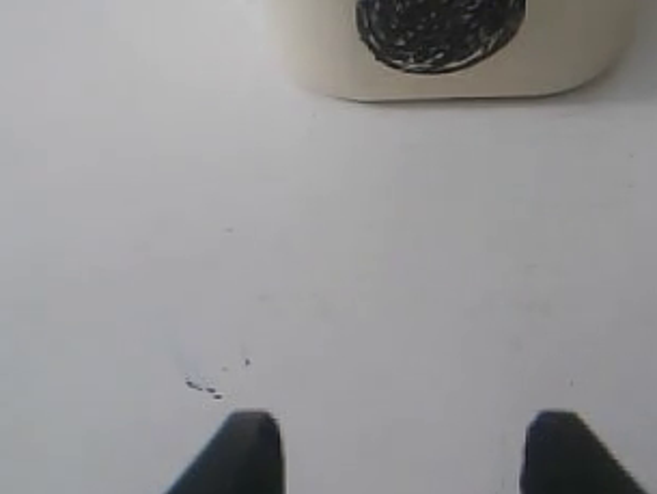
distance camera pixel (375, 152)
about 40.0 cm
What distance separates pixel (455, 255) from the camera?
about 34.6 cm
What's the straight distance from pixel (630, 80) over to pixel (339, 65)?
about 12.1 cm
